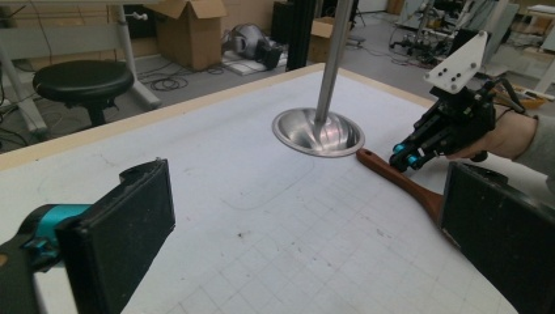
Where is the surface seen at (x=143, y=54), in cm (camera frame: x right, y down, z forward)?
(-108.8, -83.4, 230.6)

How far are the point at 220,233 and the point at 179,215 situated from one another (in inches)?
1.92

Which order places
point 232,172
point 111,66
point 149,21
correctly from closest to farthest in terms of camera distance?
point 232,172, point 111,66, point 149,21

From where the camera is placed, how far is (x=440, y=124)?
366 millimetres

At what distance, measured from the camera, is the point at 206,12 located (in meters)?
1.973

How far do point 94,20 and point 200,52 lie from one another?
0.690 meters

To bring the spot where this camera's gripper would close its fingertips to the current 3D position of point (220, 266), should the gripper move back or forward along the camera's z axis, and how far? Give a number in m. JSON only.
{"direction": "forward", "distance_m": 0.134}

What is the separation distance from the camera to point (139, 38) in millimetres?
2227

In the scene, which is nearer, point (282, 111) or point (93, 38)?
point (282, 111)

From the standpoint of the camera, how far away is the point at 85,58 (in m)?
1.694

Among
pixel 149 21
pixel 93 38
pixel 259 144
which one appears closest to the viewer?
pixel 259 144

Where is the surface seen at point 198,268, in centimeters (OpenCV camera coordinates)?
(-6.7, 9.7, 24.2)

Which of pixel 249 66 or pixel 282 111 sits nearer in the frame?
pixel 282 111

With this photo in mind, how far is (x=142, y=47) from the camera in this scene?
226.9 cm

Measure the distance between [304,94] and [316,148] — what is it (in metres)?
0.199

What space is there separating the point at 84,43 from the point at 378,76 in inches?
87.43

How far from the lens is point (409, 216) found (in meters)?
0.325

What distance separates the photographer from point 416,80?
2592mm

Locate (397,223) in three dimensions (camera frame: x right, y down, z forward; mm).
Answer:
(135, 75, 315)

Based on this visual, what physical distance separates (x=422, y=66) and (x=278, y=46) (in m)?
1.681

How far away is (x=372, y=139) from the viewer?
0.457 m

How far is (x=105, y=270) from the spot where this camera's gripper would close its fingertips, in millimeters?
73

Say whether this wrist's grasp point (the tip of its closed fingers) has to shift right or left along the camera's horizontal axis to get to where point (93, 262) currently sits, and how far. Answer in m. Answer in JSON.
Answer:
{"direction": "left", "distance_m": 0.047}

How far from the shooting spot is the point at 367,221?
31.3 centimetres

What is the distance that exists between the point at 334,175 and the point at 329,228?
0.299 feet

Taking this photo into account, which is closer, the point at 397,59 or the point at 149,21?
the point at 149,21

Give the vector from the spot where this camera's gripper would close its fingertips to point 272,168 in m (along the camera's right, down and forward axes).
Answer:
(-0.015, 0.009, 0.258)
